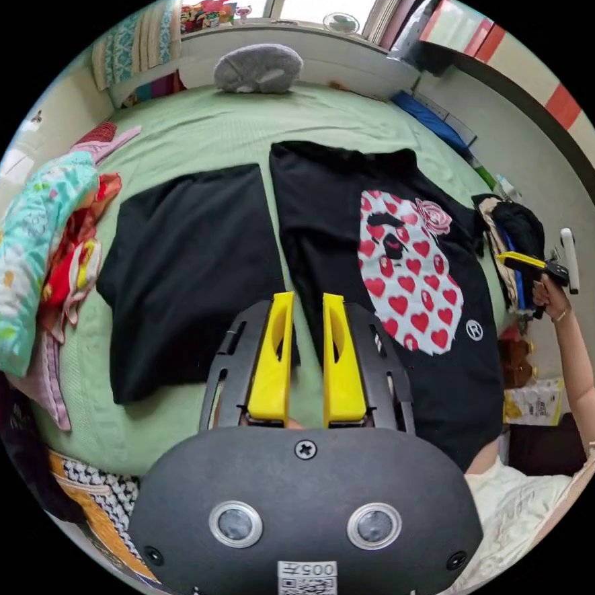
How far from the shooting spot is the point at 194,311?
0.21m

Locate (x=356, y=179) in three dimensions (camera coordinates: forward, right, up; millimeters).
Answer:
(388, 136, 284)

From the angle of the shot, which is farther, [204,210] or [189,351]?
[204,210]

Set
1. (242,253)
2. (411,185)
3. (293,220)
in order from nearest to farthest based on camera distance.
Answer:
(242,253)
(293,220)
(411,185)

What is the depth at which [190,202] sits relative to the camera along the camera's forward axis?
0.28 meters

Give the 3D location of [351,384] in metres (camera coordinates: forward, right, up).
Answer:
(0.070, 0.022, -0.036)

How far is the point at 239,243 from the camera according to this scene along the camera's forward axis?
0.878 feet

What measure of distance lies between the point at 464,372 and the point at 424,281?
0.20m

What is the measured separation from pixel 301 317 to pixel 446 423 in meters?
0.29

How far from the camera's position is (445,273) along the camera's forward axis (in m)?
0.34

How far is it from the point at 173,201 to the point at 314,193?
26.3 centimetres

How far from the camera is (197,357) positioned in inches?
8.72

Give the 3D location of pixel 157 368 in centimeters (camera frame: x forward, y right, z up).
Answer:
(19.9, -18.6, -8.9)

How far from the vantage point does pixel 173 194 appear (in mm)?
276

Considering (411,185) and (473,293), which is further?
(411,185)

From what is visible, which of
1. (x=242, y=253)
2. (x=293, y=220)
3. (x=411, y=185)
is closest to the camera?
(x=242, y=253)

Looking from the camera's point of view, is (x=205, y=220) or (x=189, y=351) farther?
(x=205, y=220)

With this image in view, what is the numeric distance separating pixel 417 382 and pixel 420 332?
0.296ft

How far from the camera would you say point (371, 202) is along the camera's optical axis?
0.37m

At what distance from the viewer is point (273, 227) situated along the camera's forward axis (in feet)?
0.98

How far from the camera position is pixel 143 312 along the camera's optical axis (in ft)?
0.67

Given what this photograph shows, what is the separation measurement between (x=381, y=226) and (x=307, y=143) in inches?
10.55

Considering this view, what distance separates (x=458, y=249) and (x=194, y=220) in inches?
22.43
